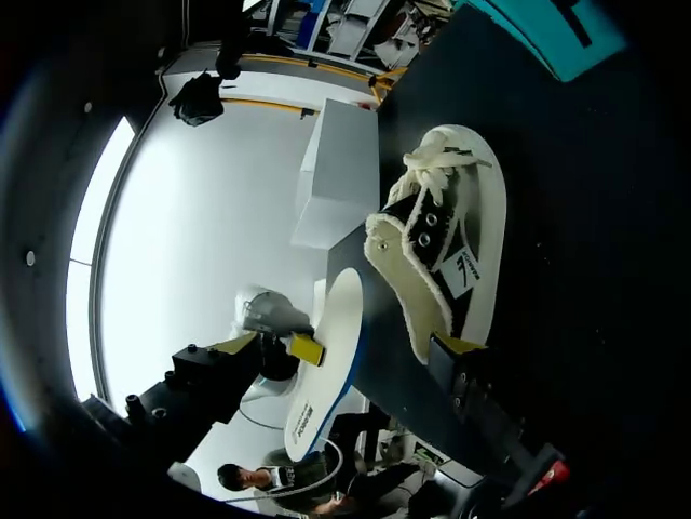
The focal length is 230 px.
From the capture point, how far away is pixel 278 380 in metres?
0.293

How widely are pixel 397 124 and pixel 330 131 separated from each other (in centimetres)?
14.6

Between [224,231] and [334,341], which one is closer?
[334,341]

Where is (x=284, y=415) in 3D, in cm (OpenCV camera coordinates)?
(-48.4, 120.7, 138.3)

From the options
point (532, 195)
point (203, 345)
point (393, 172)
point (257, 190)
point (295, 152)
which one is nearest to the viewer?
point (532, 195)

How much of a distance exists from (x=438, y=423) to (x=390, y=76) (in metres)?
2.368

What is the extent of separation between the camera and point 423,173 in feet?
0.603

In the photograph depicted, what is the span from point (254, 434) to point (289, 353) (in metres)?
1.766

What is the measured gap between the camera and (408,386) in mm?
282

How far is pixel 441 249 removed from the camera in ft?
0.551

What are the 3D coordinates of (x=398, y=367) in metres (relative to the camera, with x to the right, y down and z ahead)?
(0.078, 0.167, 0.314)

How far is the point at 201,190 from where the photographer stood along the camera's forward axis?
146.0 cm

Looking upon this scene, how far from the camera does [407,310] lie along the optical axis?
21.9 centimetres

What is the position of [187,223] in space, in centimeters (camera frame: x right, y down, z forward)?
(-120.7, -25.7, 138.9)

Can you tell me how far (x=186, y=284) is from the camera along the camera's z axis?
4.342 ft

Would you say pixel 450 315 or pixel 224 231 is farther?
pixel 224 231

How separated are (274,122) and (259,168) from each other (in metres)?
0.531

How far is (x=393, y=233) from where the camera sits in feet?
0.689

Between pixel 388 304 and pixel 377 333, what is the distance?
0.065m

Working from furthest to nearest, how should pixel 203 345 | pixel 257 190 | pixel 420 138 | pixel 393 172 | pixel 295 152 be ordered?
pixel 295 152 > pixel 257 190 > pixel 203 345 > pixel 393 172 > pixel 420 138

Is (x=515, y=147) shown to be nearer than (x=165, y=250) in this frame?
Yes

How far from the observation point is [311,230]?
59.4 centimetres

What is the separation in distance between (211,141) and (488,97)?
82.56 inches
